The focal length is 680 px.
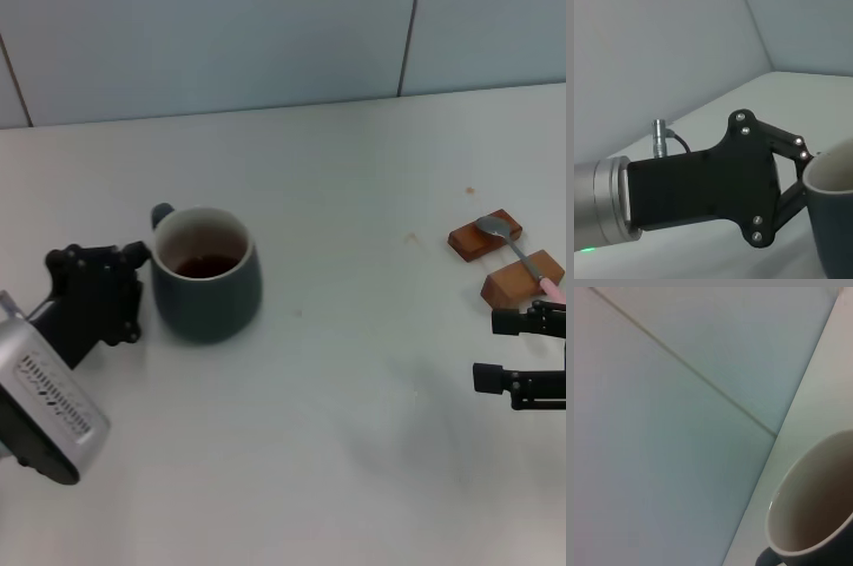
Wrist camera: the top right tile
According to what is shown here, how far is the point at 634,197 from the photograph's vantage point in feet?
1.428

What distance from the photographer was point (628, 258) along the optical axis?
614 mm

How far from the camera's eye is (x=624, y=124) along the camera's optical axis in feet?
2.966

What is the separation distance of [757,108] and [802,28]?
117 millimetres

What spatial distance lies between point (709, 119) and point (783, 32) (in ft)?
0.503

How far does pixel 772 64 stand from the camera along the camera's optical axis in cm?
97.5

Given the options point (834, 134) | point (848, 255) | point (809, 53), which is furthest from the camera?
point (809, 53)

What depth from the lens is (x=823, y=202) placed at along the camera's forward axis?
15.19 inches

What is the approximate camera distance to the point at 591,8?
85.8 centimetres

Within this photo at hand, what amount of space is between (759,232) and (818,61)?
0.477 meters

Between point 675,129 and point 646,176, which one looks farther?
point 675,129

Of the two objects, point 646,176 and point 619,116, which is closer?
point 646,176

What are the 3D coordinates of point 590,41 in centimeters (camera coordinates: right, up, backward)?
(-15.1, 12.2, -86.5)

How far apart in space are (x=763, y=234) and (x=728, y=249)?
0.417 feet

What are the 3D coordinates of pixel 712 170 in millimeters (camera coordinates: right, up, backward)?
(0, -20, -433)

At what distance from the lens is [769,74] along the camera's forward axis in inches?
38.59

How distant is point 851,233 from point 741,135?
0.100 metres

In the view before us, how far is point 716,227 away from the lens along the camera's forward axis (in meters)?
0.600

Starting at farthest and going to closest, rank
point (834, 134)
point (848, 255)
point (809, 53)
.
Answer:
point (809, 53) → point (834, 134) → point (848, 255)

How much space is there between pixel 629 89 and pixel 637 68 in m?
0.030

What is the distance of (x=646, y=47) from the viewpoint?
0.899 metres

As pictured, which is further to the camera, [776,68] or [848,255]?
[776,68]

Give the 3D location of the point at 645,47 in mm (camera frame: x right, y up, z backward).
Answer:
(-88, 119, -898)
